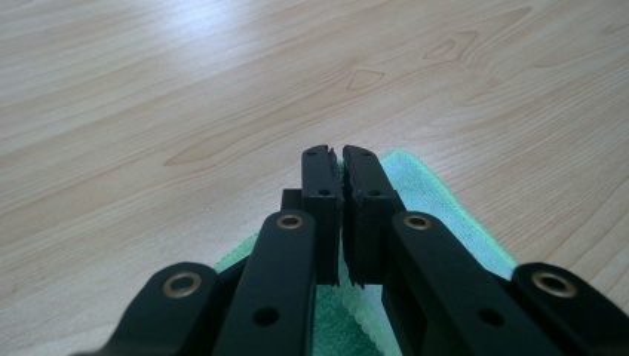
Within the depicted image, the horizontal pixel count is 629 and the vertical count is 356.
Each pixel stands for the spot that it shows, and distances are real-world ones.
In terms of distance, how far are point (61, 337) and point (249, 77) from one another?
17.0 cm

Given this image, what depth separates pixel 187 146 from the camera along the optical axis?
18.7 cm

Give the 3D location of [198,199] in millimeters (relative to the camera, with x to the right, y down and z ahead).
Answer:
(-63, 11, 174)

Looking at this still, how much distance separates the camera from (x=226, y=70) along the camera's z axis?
0.216 metres

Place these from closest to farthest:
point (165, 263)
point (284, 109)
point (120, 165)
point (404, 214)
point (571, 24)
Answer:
point (404, 214), point (165, 263), point (120, 165), point (284, 109), point (571, 24)

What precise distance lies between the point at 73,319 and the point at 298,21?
9.06 inches

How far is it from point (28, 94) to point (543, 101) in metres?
0.342

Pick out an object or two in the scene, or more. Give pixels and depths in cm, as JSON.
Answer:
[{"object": "towel", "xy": [453, 218], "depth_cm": 18.0}]

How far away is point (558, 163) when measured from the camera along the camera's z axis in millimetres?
210

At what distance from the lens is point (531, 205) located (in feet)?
0.635

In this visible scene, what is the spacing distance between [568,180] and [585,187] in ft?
0.034

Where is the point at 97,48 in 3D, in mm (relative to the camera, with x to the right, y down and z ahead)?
(-145, -87, 213)

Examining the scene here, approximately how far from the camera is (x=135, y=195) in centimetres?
17.1

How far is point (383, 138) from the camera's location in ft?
0.669

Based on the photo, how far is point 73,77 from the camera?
0.658 feet

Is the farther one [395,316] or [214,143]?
[214,143]

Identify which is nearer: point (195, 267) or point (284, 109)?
point (195, 267)

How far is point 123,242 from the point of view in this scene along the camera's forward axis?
0.523 feet
